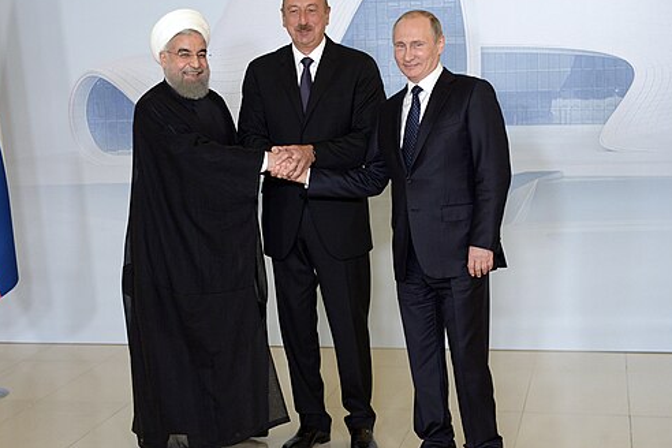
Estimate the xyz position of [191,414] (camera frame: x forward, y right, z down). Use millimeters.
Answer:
(4480, -511, 676)

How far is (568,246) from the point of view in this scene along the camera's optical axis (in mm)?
6074

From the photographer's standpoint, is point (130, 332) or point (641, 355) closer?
point (130, 332)

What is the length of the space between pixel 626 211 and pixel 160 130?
8.37 feet

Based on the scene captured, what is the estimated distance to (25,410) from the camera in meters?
5.35

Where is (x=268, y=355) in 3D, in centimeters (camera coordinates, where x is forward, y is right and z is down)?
(456, -24, 48)

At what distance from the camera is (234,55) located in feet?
20.6

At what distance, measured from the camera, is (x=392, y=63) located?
6.16 m

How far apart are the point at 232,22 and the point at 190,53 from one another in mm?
1933

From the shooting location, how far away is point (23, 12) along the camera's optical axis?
6.51m

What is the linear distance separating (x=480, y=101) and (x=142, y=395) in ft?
5.21

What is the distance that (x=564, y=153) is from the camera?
19.8 ft

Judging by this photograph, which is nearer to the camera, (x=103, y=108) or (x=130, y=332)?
(x=130, y=332)

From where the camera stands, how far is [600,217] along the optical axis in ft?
19.8

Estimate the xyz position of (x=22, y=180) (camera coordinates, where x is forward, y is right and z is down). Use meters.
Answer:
(6.64, -1.65, -0.23)

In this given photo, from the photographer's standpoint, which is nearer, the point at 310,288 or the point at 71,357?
the point at 310,288

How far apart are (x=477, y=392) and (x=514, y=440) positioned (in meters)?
0.63

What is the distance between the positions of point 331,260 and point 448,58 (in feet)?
6.17

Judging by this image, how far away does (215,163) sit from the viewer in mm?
4401

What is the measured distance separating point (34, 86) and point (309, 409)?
9.09ft

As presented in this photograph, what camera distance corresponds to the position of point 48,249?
262 inches
